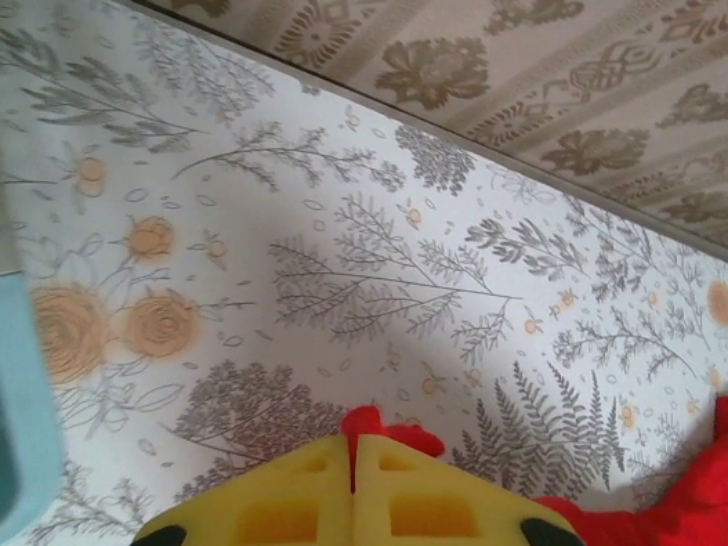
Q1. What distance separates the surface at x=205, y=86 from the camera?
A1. The estimated depth of the surface at x=205, y=86 from the camera is 25.9 centimetres.

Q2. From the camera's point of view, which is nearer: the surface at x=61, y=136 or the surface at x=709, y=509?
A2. In the depth comparison of the surface at x=61, y=136 and the surface at x=709, y=509, the closer one is the surface at x=61, y=136.

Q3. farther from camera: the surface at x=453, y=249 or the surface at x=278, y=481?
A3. Between the surface at x=453, y=249 and the surface at x=278, y=481, the one lying at greater depth is the surface at x=453, y=249.

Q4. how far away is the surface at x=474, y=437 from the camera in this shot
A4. The distance between the lens and the surface at x=474, y=437 is 31.1 centimetres.

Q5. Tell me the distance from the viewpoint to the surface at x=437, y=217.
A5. The scene depth at the surface at x=437, y=217 is 32.2 centimetres.

